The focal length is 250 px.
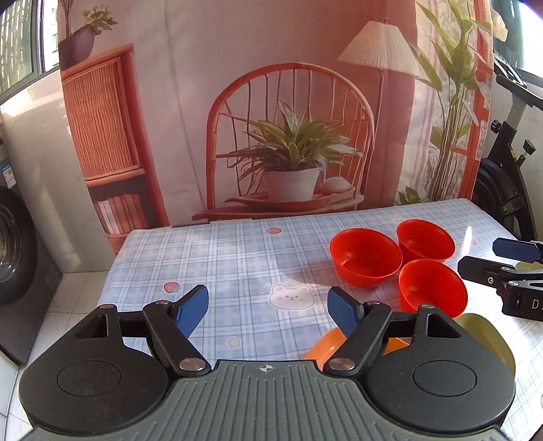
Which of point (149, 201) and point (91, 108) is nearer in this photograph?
point (91, 108)

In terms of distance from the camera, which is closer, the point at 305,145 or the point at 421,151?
the point at 305,145

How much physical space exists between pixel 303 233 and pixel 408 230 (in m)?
0.21

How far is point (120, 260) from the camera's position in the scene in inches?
17.56

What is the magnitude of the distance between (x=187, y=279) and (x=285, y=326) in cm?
18.1

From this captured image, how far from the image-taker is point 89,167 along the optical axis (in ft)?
1.61

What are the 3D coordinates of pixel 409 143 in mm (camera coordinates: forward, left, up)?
(598, -399, 239)

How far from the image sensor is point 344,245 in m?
0.41

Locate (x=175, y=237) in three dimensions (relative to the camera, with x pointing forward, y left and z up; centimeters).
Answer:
(50.3, 18.7, -1.6)

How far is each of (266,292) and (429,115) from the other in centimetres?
63.7

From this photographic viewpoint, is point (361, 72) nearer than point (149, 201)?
Yes

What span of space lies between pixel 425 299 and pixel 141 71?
2.194 feet

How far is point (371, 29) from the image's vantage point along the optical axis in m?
0.40

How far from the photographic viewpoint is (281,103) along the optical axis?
49.8 centimetres

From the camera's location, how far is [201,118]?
49.2cm

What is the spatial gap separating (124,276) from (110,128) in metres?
0.33

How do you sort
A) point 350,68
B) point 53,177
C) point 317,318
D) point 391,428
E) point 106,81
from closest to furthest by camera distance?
point 391,428
point 317,318
point 106,81
point 350,68
point 53,177

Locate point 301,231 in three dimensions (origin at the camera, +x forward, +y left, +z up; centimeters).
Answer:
(50.4, -7.0, -0.3)

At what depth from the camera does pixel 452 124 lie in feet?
1.85

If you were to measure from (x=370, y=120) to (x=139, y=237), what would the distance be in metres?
0.60

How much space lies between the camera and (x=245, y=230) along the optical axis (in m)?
0.52

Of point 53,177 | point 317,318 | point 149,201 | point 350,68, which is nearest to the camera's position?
point 317,318

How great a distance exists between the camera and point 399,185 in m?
0.68
